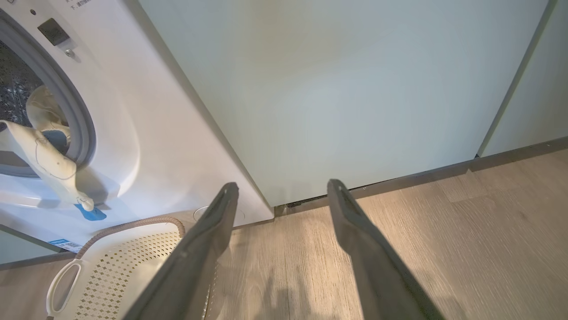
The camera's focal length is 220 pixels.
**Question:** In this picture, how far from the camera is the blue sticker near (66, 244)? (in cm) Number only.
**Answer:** 53.7

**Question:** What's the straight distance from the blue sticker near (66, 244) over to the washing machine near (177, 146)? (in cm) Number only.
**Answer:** 52.9

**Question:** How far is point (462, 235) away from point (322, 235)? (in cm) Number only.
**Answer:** 27.5

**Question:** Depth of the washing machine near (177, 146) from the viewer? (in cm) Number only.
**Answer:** 31.9

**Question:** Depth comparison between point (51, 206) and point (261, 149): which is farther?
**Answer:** point (51, 206)

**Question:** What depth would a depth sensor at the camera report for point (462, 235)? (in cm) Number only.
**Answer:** 41.5

